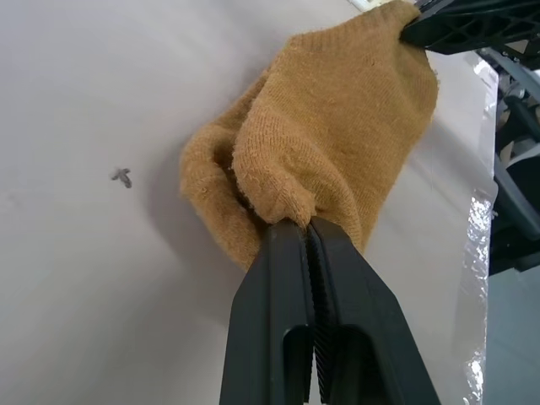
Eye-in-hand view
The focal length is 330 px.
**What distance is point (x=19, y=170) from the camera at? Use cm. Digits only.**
9.8

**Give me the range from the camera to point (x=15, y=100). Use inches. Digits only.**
4.3

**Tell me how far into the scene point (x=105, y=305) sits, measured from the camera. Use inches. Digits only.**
3.5

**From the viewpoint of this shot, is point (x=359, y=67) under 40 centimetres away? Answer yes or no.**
yes

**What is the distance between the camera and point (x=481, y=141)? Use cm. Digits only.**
31.8

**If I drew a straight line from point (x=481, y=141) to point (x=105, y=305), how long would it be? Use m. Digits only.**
0.348

